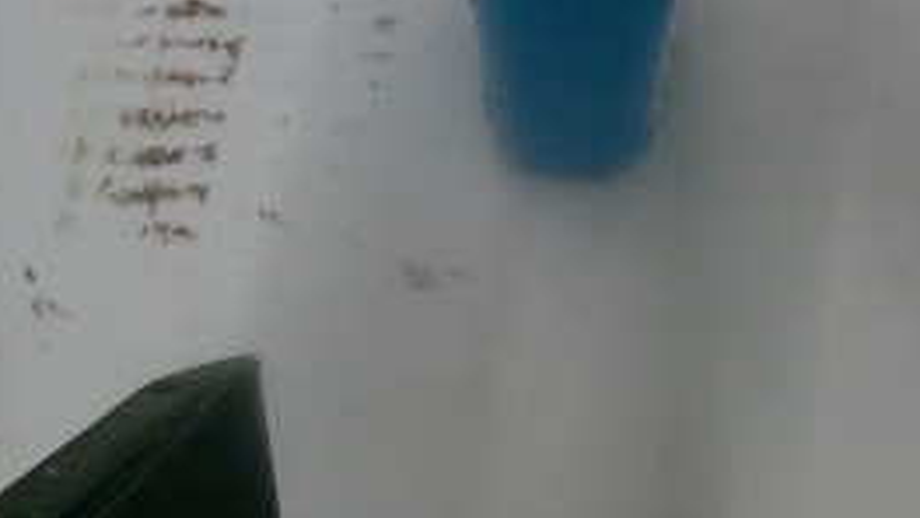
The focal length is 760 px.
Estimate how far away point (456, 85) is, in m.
0.208
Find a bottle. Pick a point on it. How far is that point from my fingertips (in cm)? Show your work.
Where the fingertips would meet: at (614, 411), depth ≈ 11.4 cm
Bottle: at (578, 47), depth ≈ 14.8 cm
Forward = object depth - fingertip depth = 14.8 - 11.4 = 3.4 cm
Right of the fingertips ≈ -0.4 cm
Down from the fingertips ≈ -6.9 cm
Total distance = √(forward² + right² + down²) = √(3.4² + (-0.4)² + (-6.9)²) = 7.7 cm
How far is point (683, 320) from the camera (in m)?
0.194
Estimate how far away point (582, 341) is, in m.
0.193
